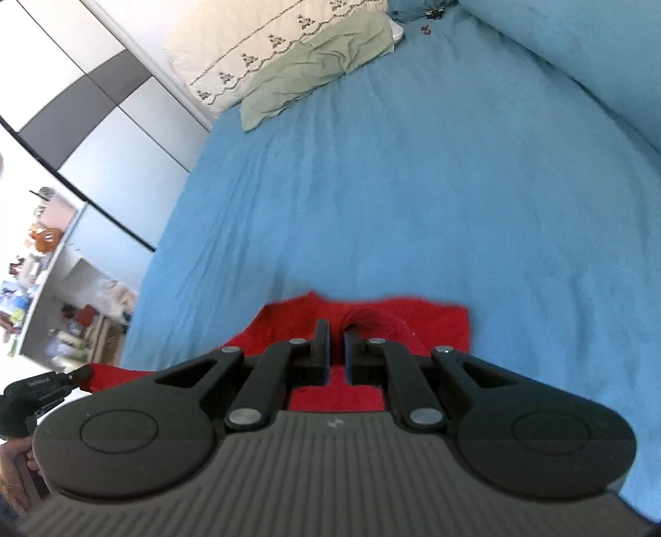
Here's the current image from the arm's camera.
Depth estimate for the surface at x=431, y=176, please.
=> ~467 millimetres
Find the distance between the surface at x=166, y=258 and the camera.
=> ~833 millimetres
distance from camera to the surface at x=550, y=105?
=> ~385 millimetres
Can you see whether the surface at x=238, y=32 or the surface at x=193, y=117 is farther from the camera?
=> the surface at x=193, y=117
